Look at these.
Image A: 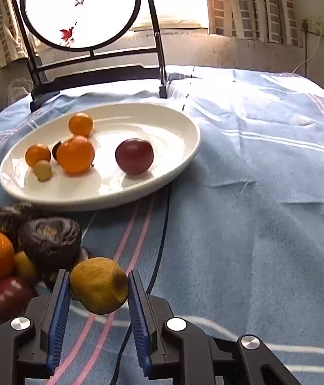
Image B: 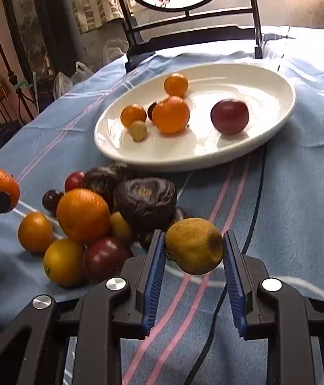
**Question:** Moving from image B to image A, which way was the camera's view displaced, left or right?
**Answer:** right

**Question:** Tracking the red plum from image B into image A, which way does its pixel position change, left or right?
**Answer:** left

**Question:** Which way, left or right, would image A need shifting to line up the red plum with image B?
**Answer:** right

